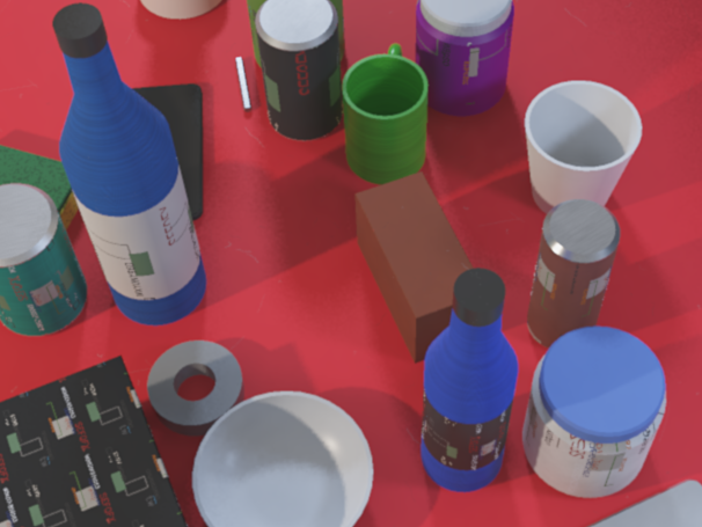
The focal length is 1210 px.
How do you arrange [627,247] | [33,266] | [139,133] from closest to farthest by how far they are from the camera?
[139,133] < [33,266] < [627,247]

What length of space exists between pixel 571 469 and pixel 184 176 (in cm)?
41.3

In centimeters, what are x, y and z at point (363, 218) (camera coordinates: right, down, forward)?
(0.9, -3.5, 93.9)

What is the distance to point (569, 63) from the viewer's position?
109.5 centimetres

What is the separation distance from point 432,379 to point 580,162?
1.108 feet

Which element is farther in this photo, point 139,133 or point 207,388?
point 207,388

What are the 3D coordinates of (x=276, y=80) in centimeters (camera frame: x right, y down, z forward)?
(-6.1, -15.0, 99.4)

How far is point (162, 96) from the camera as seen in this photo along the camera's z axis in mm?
1078

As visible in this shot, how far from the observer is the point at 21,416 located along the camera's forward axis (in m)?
0.83

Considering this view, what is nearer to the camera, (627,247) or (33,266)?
(33,266)

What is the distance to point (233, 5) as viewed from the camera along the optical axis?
114.8cm

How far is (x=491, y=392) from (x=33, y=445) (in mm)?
312

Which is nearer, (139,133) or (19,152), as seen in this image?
(139,133)

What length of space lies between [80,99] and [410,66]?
315 mm

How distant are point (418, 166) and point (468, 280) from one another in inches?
13.38

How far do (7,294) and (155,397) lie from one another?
0.13 m

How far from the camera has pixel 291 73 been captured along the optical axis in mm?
979

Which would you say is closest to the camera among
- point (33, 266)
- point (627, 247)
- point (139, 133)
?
point (139, 133)

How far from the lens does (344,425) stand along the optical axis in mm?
881

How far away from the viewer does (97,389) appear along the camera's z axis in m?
0.84

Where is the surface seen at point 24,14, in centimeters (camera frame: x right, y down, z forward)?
(-30.9, -23.6, 115.0)

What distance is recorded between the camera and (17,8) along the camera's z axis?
115.5cm

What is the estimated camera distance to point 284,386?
0.93 m
